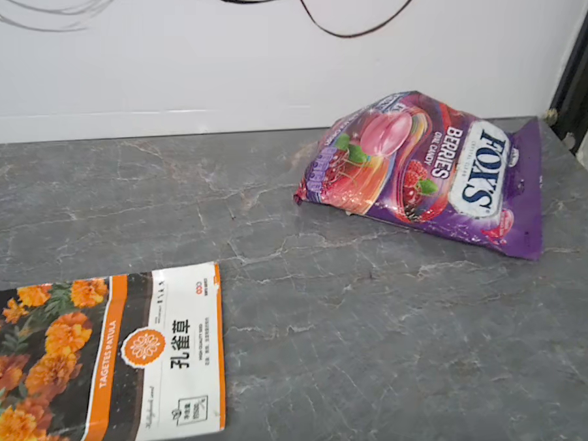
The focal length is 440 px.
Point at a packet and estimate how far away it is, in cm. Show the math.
Pixel: (417, 165)
Opposite edges: (323, 138), (540, 192)
Size in pixels = sqrt((540 - 323)^2 + (192 - 138)^2) = 224 px
True size: about 15.7 cm
Depth = focal length * true size / size in pixels = 440 * 15.7 / 224 = 30.8 cm
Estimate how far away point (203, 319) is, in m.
0.26
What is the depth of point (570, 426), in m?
0.21
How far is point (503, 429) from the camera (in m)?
0.21
